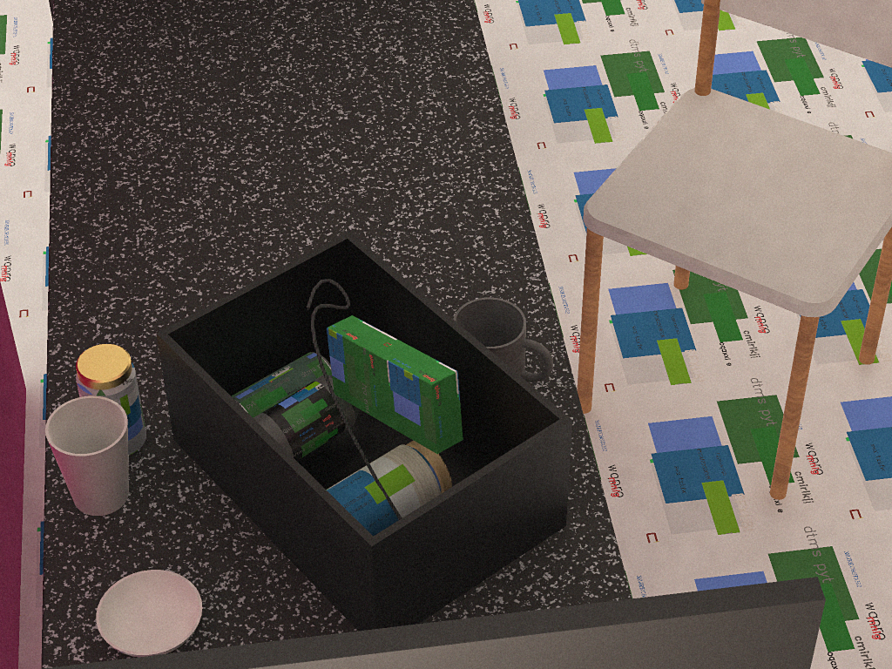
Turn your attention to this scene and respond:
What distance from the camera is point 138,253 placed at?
234.2 cm

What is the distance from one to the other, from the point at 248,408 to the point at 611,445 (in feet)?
4.280

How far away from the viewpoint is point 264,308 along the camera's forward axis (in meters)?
2.078

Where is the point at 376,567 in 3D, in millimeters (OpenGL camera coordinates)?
(-68, -228, -1814)

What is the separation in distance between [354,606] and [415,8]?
1118 millimetres

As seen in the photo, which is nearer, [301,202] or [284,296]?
[284,296]

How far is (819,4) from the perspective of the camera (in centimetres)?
297.9

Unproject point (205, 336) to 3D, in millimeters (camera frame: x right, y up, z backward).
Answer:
(-265, -2, -2039)

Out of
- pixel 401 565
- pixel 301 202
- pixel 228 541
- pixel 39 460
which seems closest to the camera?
pixel 401 565

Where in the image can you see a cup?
[84, 435]

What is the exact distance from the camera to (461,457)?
2090mm

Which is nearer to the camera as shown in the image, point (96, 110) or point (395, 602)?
point (395, 602)

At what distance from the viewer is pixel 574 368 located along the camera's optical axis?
3388 mm

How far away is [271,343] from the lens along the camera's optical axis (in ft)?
6.958

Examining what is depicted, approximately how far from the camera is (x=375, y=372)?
194.9 cm

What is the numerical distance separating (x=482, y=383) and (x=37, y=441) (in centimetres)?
148.2

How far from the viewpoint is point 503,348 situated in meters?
2.095

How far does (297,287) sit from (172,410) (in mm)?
197
